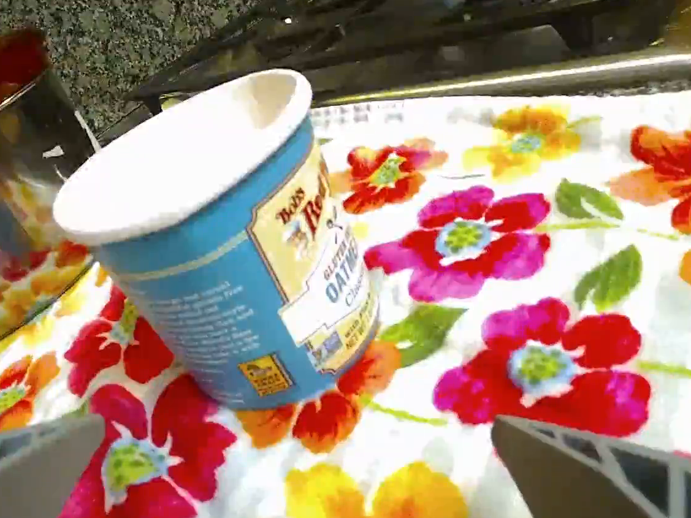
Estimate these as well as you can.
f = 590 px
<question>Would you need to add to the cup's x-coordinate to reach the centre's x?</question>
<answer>Yes.</answer>
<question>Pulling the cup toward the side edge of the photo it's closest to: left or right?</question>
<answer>Left.</answer>
